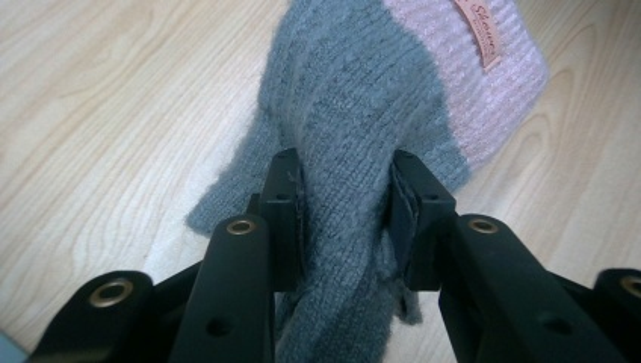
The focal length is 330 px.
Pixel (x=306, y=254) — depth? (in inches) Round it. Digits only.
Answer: 4
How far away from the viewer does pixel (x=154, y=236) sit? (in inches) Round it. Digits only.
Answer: 7
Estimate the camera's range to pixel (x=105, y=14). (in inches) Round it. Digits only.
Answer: 8
